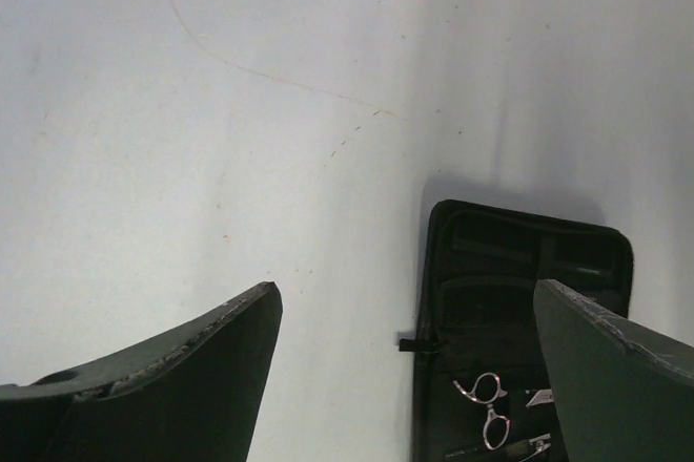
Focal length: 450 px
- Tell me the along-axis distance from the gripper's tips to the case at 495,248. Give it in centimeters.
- 13.4 cm.
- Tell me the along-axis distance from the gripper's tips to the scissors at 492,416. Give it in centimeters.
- 3.1 cm.
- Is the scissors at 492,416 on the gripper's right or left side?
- Right.
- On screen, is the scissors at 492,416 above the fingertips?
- No.
